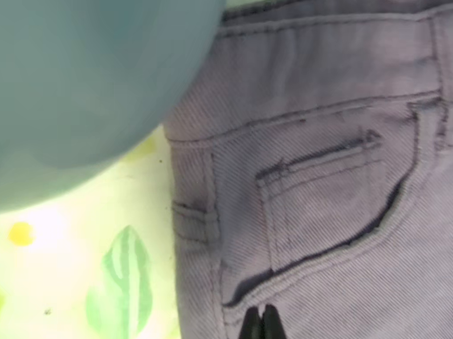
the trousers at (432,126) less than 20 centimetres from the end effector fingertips Yes.
